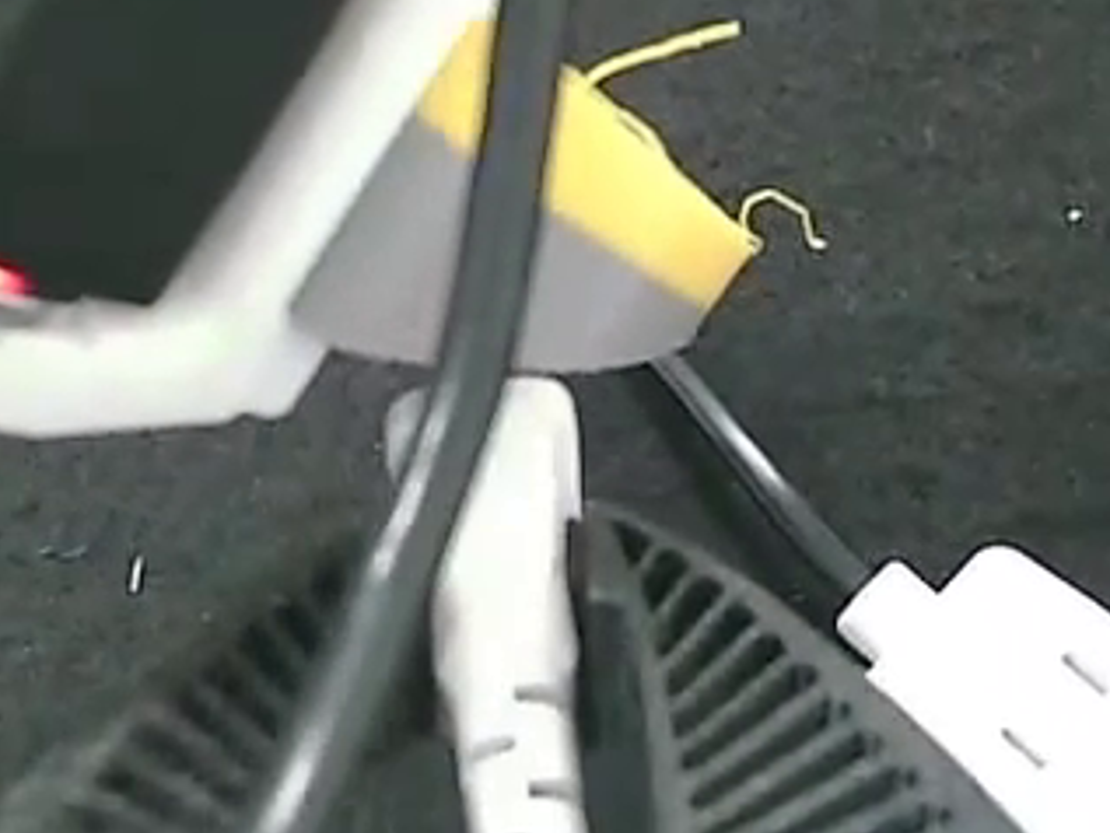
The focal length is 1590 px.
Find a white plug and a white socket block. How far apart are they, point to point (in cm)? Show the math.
White plug: pixel (512, 726), depth ≈ 11.5 cm
White socket block: pixel (1101, 761), depth ≈ 17.5 cm
Offset in the image plane ≈ 6.3 cm
Depth offset = 17.5 − 11.5 = 6.0 cm
Straight-line distance = √(offset in the image plane² + depth offset²) = √(6.3² + 6.0²) = 8.7 cm
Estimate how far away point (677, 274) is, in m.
0.131
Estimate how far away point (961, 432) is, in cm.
21.8
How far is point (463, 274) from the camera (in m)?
0.105
